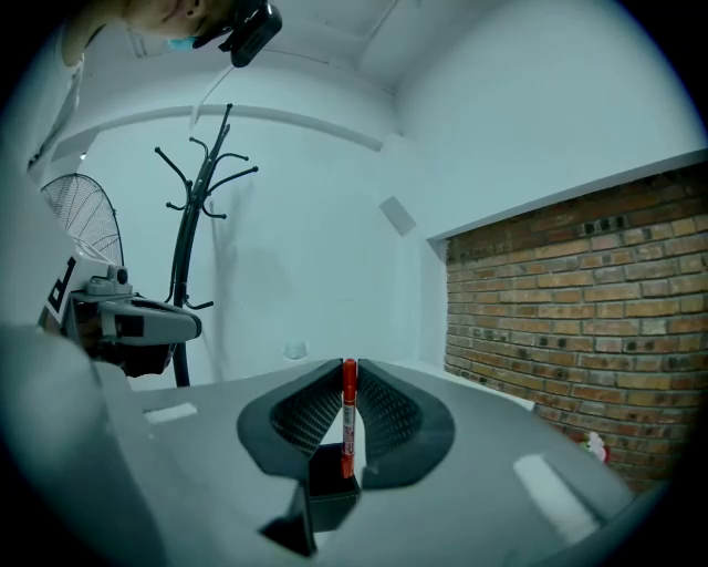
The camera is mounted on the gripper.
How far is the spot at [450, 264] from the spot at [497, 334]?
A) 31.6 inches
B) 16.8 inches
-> B
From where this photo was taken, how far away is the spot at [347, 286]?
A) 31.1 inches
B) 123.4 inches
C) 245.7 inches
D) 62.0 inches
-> A
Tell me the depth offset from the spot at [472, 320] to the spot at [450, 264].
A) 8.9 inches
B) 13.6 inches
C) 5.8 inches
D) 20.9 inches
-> C
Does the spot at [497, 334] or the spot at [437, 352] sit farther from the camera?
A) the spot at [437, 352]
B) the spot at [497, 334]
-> A
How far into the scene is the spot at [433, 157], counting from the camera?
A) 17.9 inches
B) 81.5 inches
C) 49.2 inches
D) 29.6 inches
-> D
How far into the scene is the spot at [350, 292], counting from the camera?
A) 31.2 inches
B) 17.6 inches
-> A
